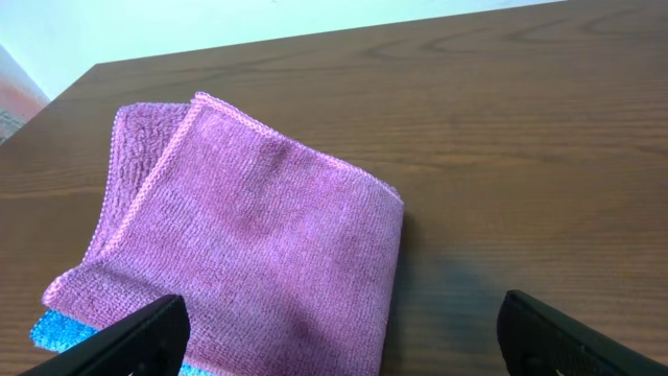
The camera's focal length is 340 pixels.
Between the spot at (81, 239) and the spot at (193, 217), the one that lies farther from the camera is the spot at (81, 239).
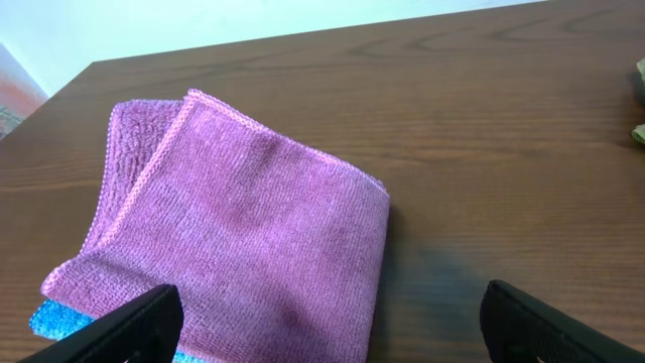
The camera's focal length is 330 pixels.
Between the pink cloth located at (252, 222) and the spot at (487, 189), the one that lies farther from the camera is the spot at (487, 189).
